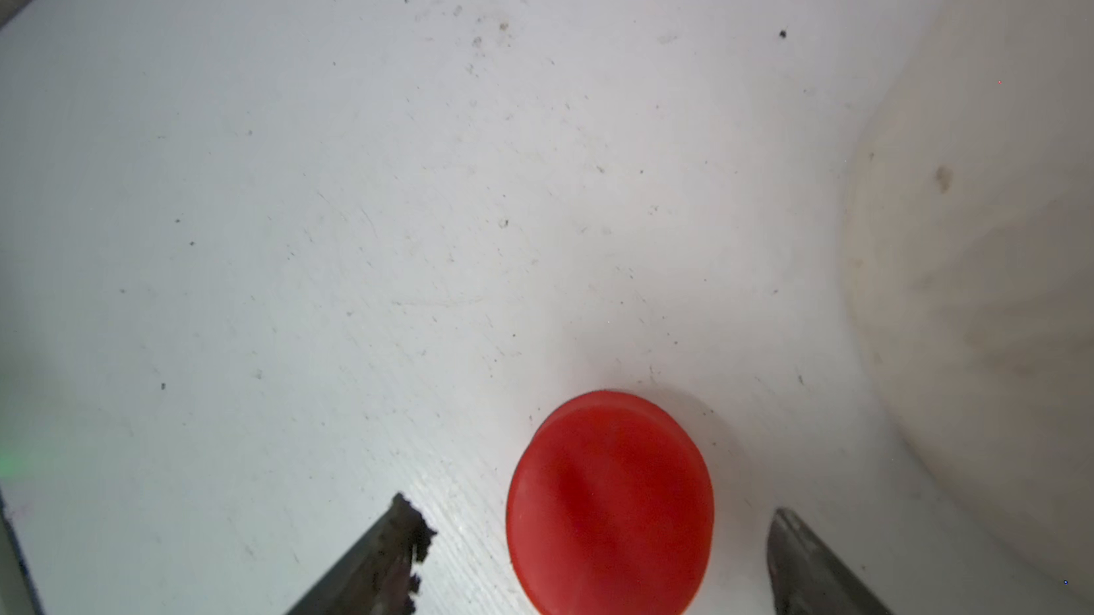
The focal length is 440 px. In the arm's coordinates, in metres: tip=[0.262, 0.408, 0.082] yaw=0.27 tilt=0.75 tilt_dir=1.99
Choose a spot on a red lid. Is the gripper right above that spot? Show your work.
Red lid: at (611, 496)
Where the gripper would land: (607, 499)
Error right in the picture ~ 0.001 m
Error up in the picture ~ 0.001 m
Picture right, in the arm's axes = (cos(yaw), sin(yaw)) = (cos(0.27), sin(0.27)) = (0.964, 0.267)
Picture up, in the arm's axes = (-sin(yaw), cos(yaw)) = (-0.267, 0.964)
Move = error right * picture right + error up * picture up = 0.001 * (0.964, 0.267) + 0.001 * (-0.267, 0.964) = (0.001, 0.001) m
New position = tip + move = (0.262, 0.408) + (0.001, 0.001) = (0.263, 0.409) m
Length of the move = sqrt(0.001**2 + 0.001**2) = 0.001 m
Lined up (within 0.02 m)? 0.001 < 0.02, so yes
